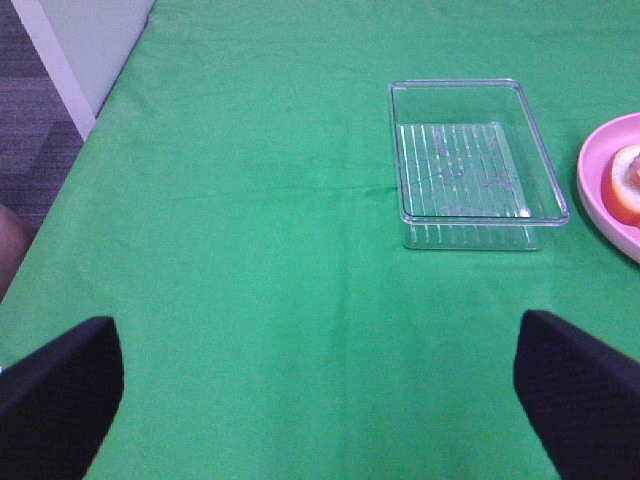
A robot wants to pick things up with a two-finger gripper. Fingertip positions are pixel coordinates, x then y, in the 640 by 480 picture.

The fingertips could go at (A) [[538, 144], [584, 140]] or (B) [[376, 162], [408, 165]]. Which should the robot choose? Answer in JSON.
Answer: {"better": "B", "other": "misses"}

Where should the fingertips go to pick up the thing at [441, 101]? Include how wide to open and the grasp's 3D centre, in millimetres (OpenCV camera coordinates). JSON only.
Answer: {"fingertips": [[495, 148], [546, 132]], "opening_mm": 60, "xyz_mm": [202, -77, 494]}

